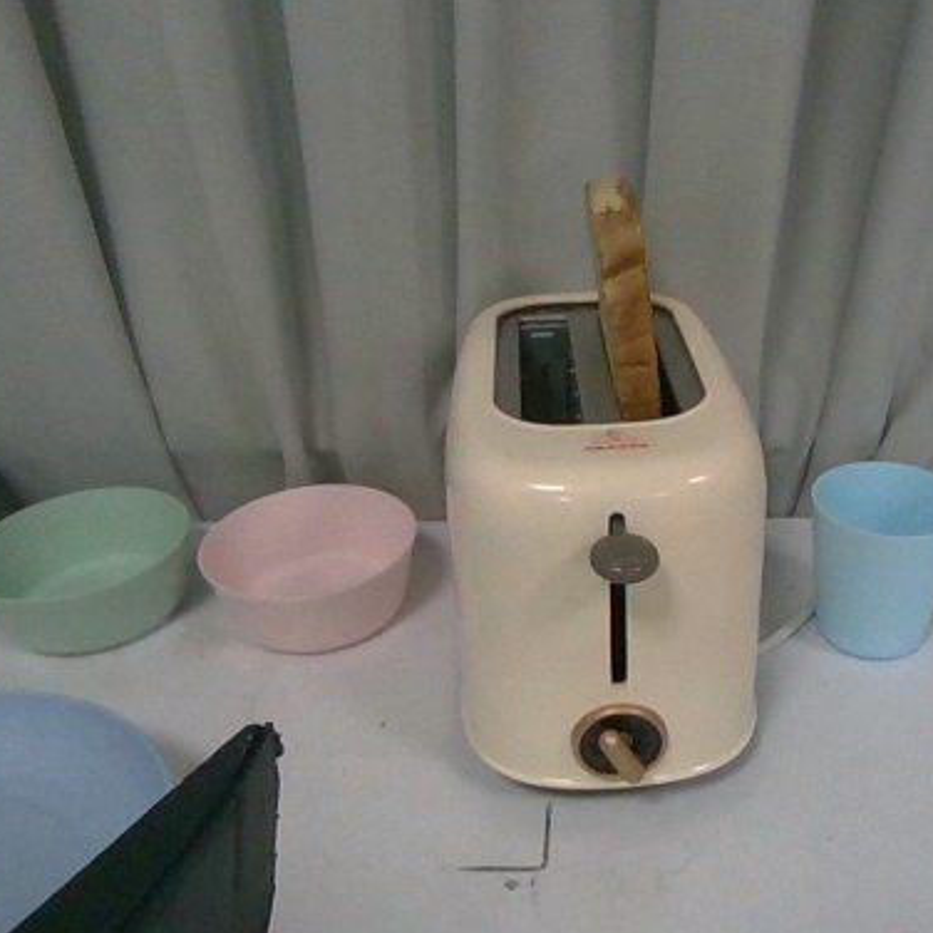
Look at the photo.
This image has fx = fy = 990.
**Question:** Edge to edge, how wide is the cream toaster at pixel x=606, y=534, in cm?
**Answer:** approx. 12.0cm

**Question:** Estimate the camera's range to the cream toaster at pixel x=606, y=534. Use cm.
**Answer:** approx. 35.5cm

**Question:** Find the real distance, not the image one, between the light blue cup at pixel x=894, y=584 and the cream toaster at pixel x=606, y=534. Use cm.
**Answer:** approx. 19.2cm

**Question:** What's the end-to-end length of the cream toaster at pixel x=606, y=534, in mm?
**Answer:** approx. 187mm

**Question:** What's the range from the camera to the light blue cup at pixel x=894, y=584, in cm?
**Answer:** approx. 47.8cm

